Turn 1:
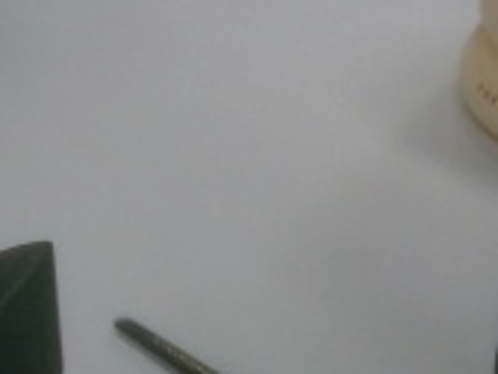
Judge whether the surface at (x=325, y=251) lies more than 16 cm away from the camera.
yes
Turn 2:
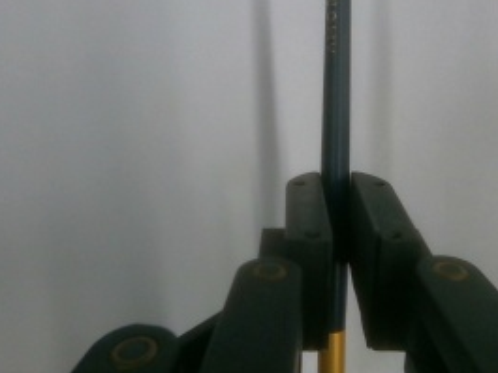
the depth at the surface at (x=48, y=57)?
14.3 cm
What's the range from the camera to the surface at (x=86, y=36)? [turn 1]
33.0 cm
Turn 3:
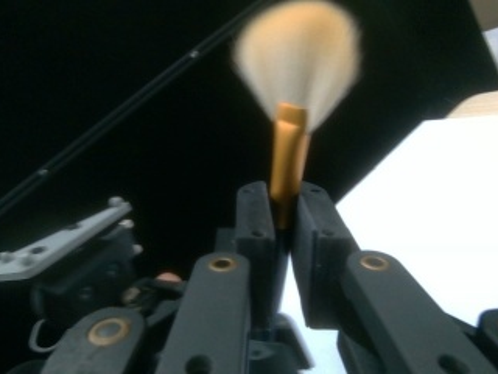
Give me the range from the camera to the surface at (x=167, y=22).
109.6 cm
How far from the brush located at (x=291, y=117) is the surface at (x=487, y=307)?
26.0 cm
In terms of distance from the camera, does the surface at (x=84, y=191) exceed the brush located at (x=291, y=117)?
yes
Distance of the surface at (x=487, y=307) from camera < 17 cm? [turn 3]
no
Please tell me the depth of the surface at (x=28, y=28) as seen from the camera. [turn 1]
33.6 cm
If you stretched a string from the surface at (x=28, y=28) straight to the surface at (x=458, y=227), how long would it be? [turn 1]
23.7 cm
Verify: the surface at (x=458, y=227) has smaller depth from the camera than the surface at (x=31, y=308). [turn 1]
no
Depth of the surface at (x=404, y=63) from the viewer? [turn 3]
123.2 cm
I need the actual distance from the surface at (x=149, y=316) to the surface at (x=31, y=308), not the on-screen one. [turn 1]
12.4 cm
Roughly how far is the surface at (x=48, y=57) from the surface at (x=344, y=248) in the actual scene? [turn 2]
11.7 cm
